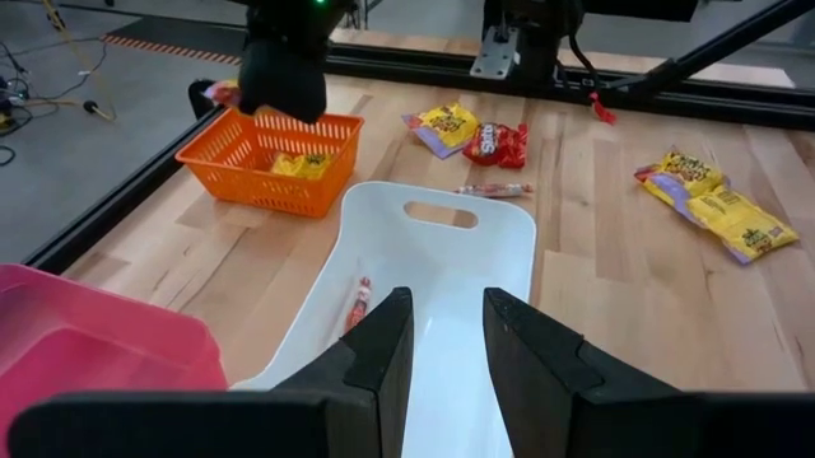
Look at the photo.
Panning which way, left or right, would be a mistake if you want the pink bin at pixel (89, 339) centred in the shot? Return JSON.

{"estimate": "right"}

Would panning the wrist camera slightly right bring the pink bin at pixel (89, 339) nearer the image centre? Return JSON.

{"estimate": "no"}

